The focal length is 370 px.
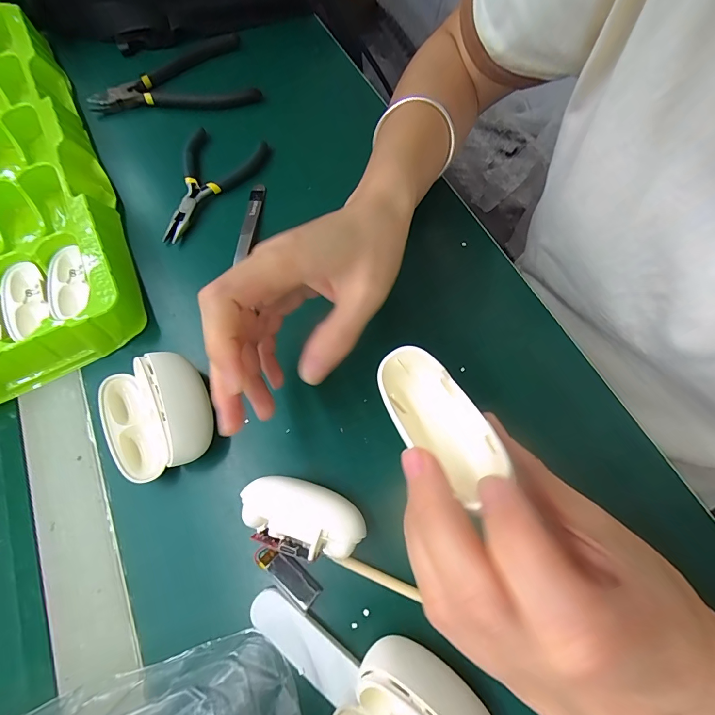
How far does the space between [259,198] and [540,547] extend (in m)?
0.302

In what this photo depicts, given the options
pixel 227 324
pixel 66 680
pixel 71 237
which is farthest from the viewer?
pixel 71 237

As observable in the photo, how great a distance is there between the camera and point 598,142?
0.188 m

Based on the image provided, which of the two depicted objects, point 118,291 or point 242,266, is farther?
point 118,291

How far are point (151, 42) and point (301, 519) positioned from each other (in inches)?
19.08

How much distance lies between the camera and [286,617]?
0.603ft

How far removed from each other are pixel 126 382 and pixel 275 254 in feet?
0.456

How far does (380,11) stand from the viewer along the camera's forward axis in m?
1.570

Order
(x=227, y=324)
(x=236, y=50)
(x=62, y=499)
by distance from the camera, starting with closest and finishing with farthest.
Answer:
(x=227, y=324)
(x=62, y=499)
(x=236, y=50)

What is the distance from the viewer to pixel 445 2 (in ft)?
3.802

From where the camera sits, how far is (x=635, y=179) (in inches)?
7.19

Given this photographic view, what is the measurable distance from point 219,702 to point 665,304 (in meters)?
0.282

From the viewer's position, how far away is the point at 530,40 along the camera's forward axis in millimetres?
209

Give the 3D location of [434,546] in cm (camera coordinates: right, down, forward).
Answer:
(2.1, 5.1, 10.0)

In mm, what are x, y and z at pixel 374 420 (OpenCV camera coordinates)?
(11, 38, 226)

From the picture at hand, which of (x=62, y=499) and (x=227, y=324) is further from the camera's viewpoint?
(x=62, y=499)

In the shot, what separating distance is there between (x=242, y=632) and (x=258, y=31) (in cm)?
52.4

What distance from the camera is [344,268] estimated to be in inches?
6.74

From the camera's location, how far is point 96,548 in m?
0.204

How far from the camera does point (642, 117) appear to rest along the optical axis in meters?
0.168

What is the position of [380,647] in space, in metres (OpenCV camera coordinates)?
(0.011, 0.135, 0.172)

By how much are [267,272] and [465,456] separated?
0.358 ft

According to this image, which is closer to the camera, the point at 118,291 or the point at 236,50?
the point at 118,291
